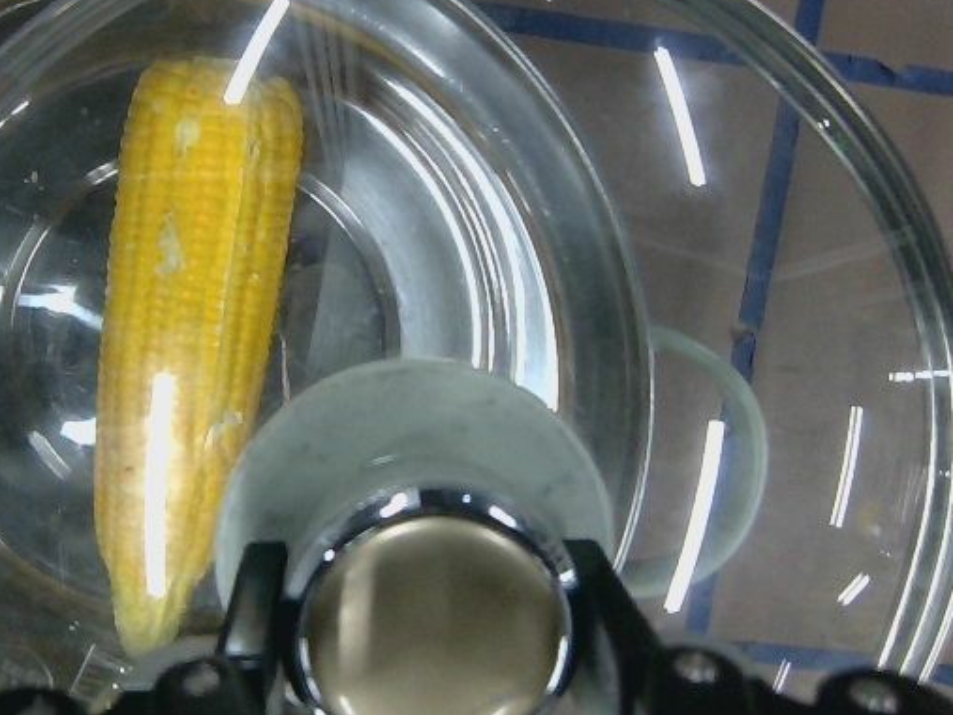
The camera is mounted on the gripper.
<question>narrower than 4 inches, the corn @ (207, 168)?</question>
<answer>yes</answer>
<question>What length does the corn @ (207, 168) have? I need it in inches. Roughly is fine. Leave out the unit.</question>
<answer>7</answer>
